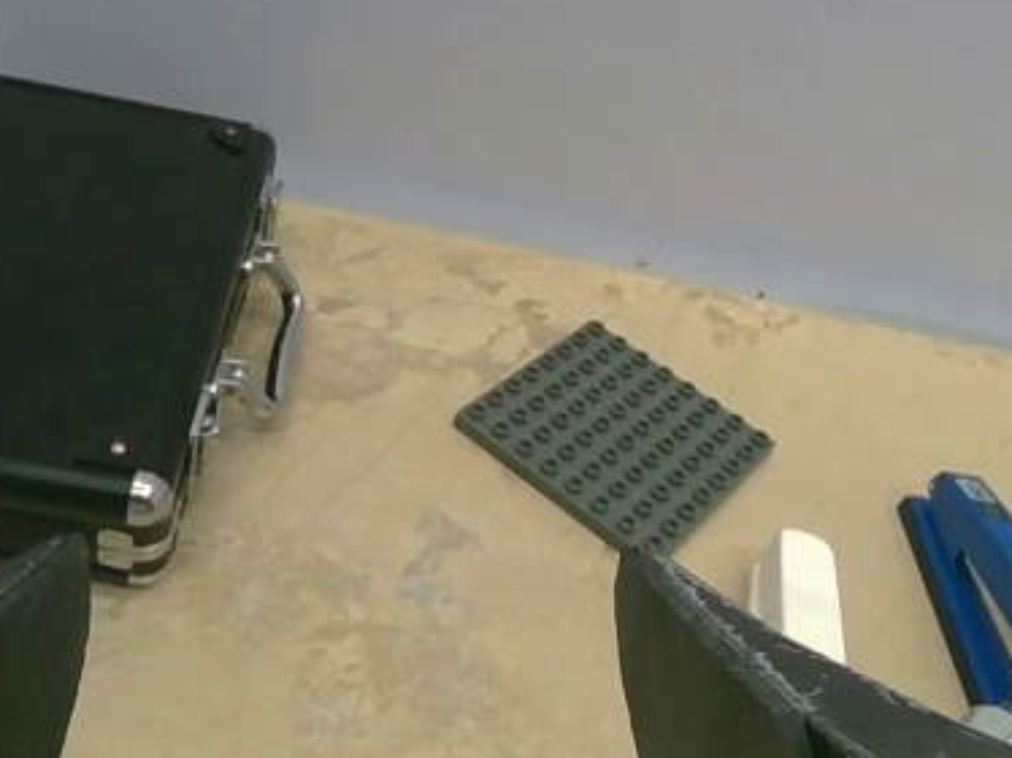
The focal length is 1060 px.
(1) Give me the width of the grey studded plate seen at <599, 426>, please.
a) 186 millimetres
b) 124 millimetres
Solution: b)
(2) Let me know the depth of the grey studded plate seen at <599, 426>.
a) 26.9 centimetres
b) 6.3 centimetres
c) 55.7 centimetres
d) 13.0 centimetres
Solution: c)
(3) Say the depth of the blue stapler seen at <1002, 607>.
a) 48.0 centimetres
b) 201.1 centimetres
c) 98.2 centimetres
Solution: a)
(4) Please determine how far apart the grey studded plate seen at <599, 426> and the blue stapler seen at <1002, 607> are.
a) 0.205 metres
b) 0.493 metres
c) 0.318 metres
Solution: a)
